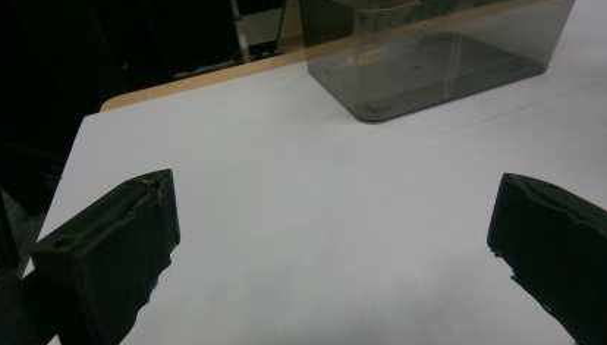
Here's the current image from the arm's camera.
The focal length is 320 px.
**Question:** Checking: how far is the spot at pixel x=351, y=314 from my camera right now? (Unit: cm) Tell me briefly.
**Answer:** Seen from the camera, the spot at pixel x=351, y=314 lies at a depth of 16.5 cm.

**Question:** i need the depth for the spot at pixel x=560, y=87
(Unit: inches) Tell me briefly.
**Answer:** The distance between the lens and the spot at pixel x=560, y=87 is 12.2 in.

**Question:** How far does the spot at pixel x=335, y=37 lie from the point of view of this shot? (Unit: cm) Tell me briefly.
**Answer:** From where the picture was taken, the spot at pixel x=335, y=37 is about 29.5 cm away.

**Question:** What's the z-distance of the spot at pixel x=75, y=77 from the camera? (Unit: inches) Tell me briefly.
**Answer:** The spot at pixel x=75, y=77 is at a depth of 47.7 in.

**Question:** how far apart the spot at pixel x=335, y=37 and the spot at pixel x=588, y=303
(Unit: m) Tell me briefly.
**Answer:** Going straight from the spot at pixel x=335, y=37 to the spot at pixel x=588, y=303 covers 0.278 m.

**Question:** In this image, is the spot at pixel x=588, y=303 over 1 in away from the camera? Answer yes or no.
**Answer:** yes

